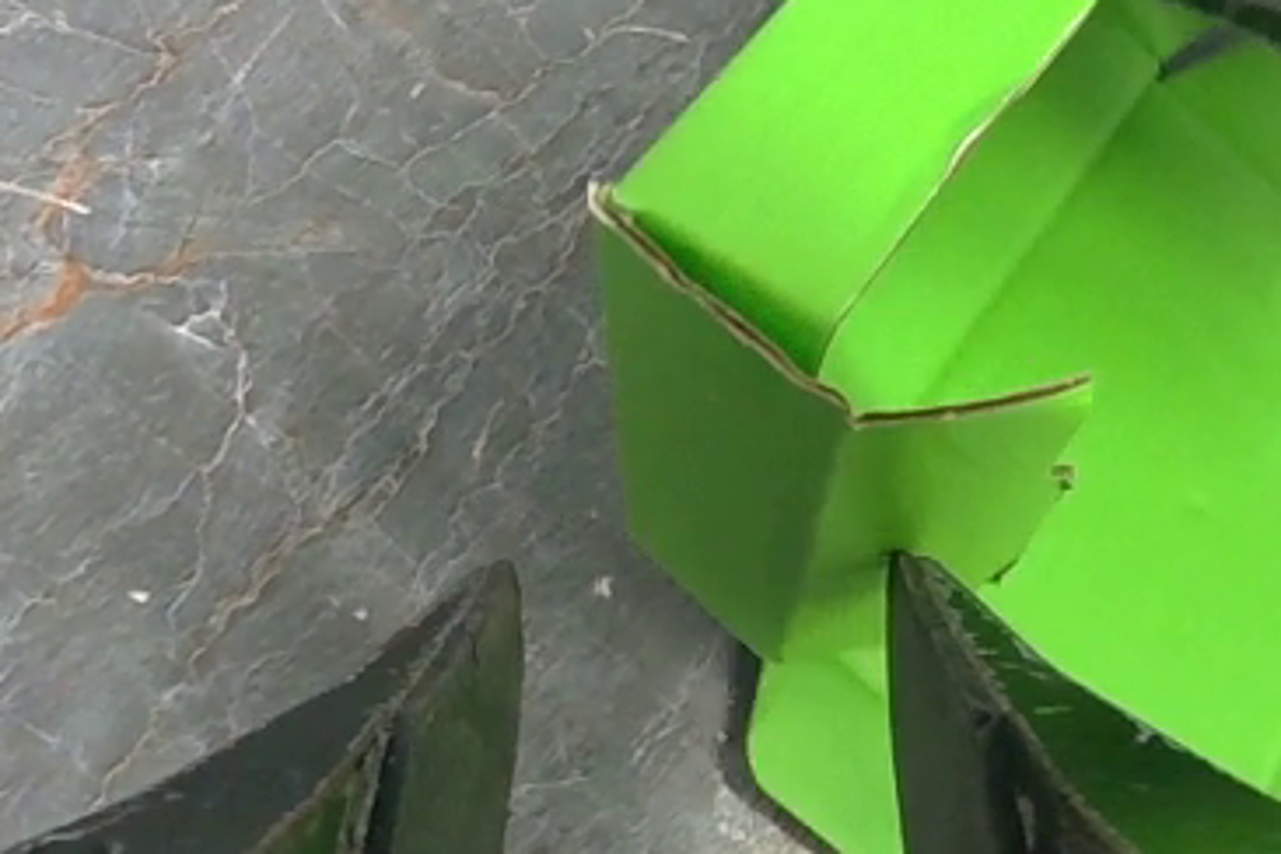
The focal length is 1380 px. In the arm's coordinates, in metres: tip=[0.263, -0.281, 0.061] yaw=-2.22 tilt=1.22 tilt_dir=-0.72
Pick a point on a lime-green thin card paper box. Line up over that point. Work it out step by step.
Lime-green thin card paper box: pixel (999, 281)
Going straight down, the gripper lands at: (632, 676)
Offset right in the picture ≈ 0.057 m
Offset up in the picture ≈ 0.064 m
Picture right, in the arm's axes = (cos(yaw), sin(yaw)) = (cos(-2.22), sin(-2.22)) = (-0.605, -0.797)
Picture up, in the arm's axes = (-sin(yaw), cos(yaw)) = (0.797, -0.605)
Move = offset right × picture right + offset up × picture up = 0.057 × (-0.605, -0.797) + 0.064 × (0.797, -0.605) = (0.017, -0.084) m
New position = tip + move = (0.263, -0.281) + (0.017, -0.084) = (0.280, -0.365) m
Distance to move = √(0.017² + (-0.084)²) = 0.086 m
Lined up to begin with (within 0.02 m)? 0.086 ≥ 0.02, so no
